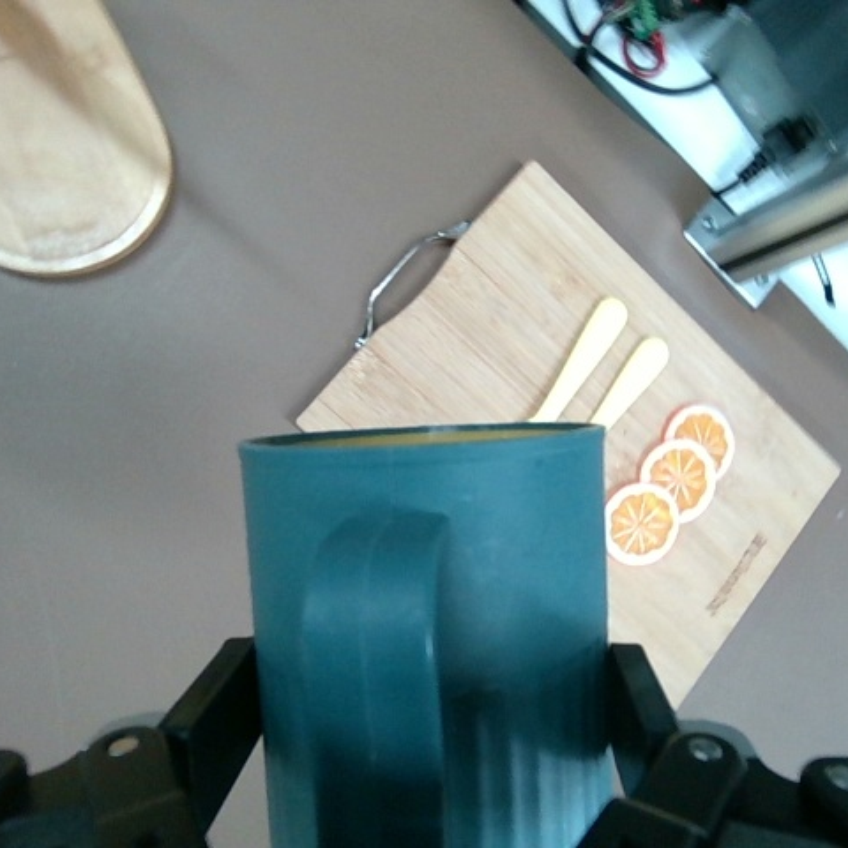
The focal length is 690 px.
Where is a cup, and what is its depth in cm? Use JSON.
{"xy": [426, 560], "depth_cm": 10.0}
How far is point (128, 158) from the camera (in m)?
0.402
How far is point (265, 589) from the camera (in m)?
0.120
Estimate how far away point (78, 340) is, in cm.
40.3
